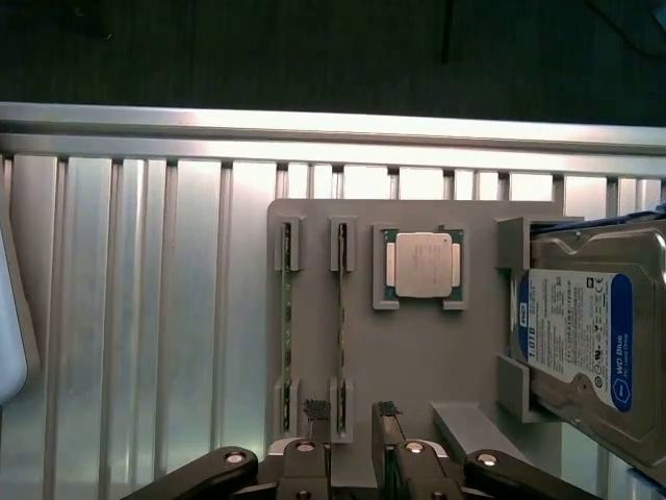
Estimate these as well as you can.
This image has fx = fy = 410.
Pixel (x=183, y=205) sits 29.3 cm from the camera.
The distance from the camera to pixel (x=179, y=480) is 8.8 cm.
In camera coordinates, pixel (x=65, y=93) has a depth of 112.8 cm.
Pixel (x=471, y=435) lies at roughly 23.7 cm from the camera.
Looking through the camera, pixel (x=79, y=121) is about 29.2 cm away.
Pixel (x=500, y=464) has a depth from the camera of 9.7 cm.
